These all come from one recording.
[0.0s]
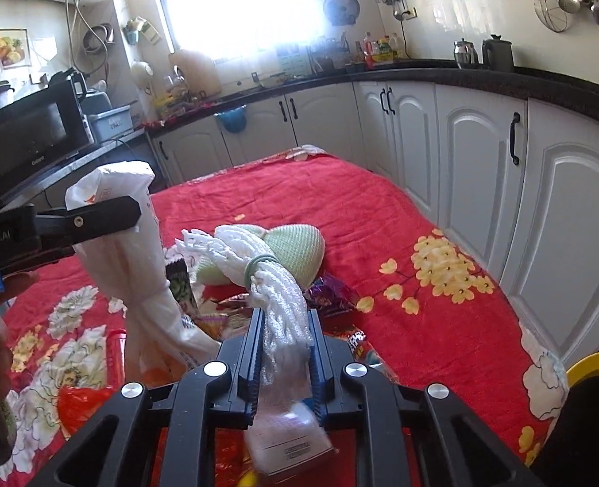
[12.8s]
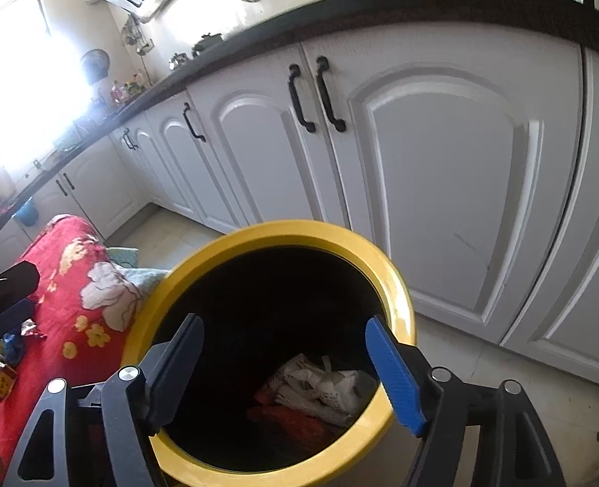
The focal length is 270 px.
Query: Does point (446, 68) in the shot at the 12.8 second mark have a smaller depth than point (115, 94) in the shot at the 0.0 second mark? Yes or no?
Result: Yes
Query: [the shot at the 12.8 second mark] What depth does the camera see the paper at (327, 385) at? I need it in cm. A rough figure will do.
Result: 30
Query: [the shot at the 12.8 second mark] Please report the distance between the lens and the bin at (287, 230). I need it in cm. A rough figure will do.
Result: 29
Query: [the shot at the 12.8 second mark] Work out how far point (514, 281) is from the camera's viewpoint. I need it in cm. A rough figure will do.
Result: 35
